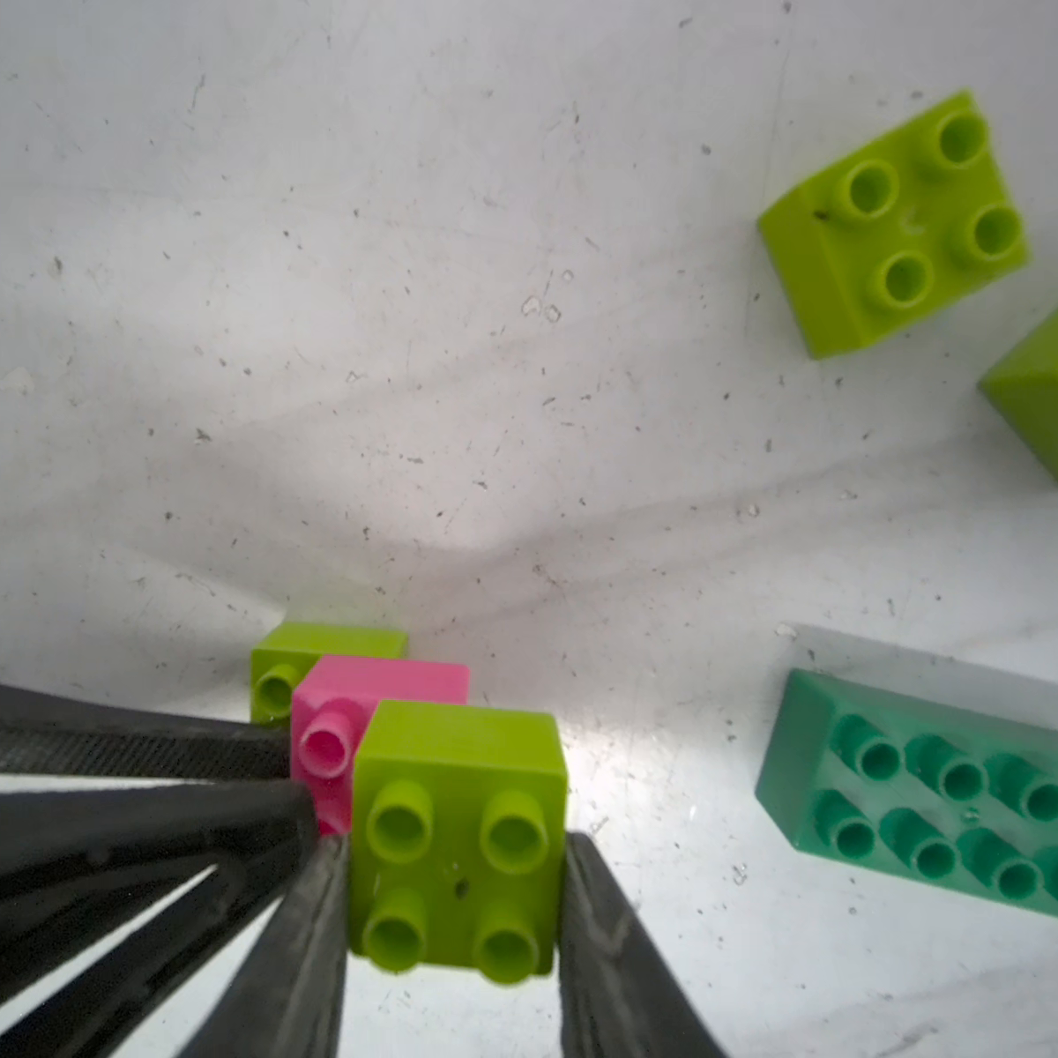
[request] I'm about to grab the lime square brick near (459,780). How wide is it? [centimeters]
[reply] Approximately 3.1cm.
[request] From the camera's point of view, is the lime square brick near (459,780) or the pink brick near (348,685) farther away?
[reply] The pink brick.
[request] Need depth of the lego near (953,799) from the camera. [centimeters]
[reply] Approximately 11.5cm.
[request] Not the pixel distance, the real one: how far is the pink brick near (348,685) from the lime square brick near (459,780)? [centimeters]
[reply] Approximately 3.4cm.
